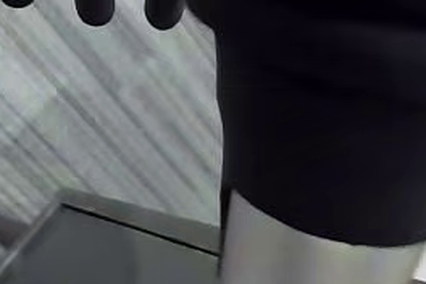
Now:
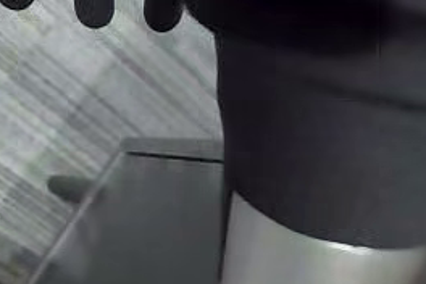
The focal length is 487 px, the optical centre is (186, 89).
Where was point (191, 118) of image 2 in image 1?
[126, 163]
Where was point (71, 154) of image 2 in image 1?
[2, 188]
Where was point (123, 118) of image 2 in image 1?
[59, 156]
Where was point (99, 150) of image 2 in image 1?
[31, 187]
